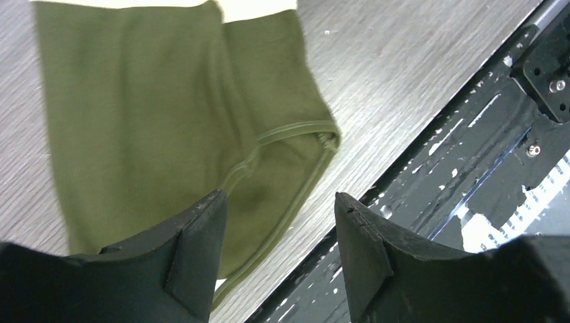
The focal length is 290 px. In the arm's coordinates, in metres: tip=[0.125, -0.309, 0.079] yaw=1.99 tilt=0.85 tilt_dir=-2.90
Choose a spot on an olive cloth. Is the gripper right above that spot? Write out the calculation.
Olive cloth: at (189, 114)
Spot straight below the gripper: (265, 184)
Error right in the picture: about -0.051 m
Error up in the picture: about 0.048 m
Picture right, in the arm's axes = (cos(yaw), sin(yaw)) = (cos(1.99), sin(1.99)) = (-0.407, 0.913)
Picture up, in the arm's axes = (-sin(yaw), cos(yaw)) = (-0.913, -0.407)
Move = error right * picture right + error up * picture up = -0.051 * (-0.407, 0.913) + 0.048 * (-0.913, -0.407) = (-0.023, -0.066) m
Target = tip + move = (0.125, -0.309) + (-0.023, -0.066) = (0.102, -0.375) m
Length of the move = sqrt((-0.023)^2 + (-0.066)^2) = 0.070 m
Lined up (within 0.02 m)? 0.070 >= 0.02, so no
